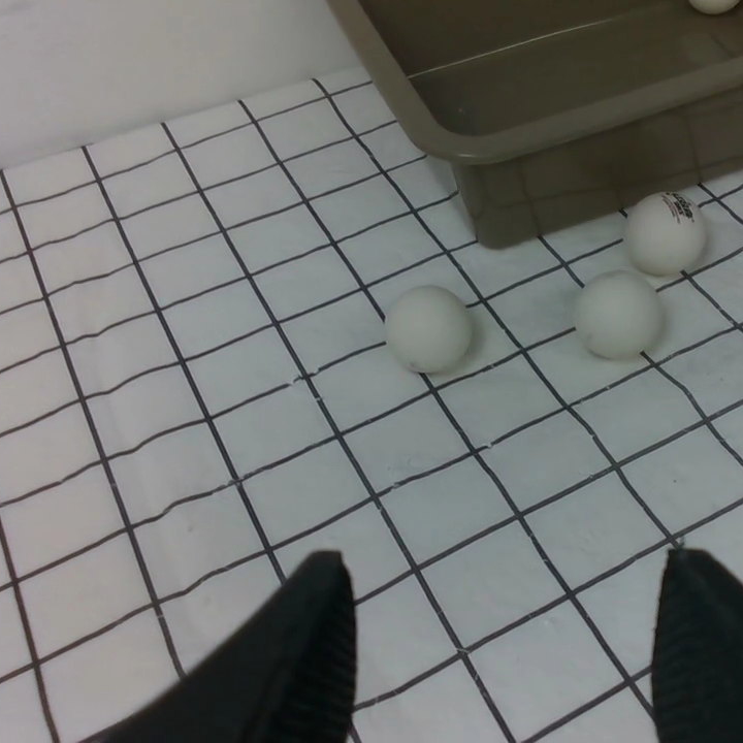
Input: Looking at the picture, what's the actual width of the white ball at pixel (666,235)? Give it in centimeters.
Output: Roughly 3.9 cm.
